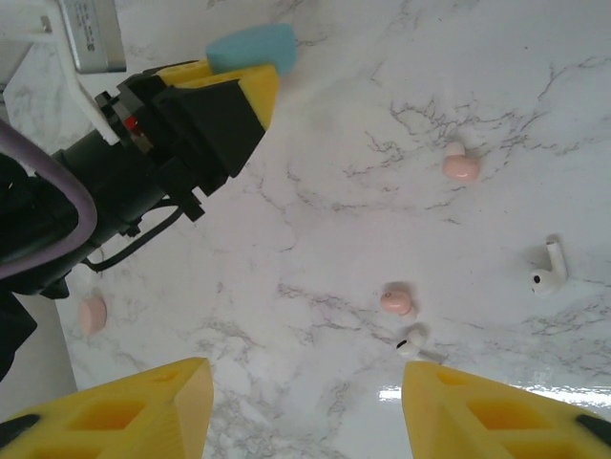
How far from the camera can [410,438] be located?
3.39 inches

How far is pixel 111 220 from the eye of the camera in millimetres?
208

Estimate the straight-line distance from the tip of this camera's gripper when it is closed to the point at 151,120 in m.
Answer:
0.166

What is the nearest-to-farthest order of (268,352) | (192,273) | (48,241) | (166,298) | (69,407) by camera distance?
1. (69,407)
2. (48,241)
3. (268,352)
4. (192,273)
5. (166,298)

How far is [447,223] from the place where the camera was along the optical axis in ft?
0.810

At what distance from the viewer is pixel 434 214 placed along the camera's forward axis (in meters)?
0.251

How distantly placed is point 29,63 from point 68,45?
57.3 centimetres

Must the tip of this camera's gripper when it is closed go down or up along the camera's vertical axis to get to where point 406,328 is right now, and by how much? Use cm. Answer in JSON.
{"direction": "down", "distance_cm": 3.7}

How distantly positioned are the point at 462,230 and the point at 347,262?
9.2cm

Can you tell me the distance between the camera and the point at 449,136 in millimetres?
238

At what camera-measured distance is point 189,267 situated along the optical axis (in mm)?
420

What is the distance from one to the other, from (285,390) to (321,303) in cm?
10.5

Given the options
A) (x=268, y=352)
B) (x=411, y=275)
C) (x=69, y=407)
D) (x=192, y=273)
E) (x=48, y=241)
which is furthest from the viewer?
(x=192, y=273)

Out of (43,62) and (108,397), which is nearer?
(108,397)

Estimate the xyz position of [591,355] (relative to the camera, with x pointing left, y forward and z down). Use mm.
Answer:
(-162, 210, 71)

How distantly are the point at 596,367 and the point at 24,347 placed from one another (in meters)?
0.826

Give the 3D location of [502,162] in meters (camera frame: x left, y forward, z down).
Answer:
(-0.117, 0.222, -0.040)

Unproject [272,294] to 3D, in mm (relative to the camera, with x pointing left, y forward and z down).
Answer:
(32, 350, 60)

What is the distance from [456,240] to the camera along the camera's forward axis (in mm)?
245

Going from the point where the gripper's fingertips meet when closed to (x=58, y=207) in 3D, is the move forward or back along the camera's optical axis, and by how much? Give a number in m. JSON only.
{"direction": "forward", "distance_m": 0.097}

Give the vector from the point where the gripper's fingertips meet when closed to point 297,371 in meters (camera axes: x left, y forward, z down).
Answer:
(0.010, 0.251, 0.096)

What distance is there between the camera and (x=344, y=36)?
27.1cm

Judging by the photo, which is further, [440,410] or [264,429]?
[264,429]

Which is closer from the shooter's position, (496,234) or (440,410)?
(440,410)

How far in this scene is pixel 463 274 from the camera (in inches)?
9.66

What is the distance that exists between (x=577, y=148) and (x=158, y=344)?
1.584 feet

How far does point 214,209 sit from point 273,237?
0.267 ft
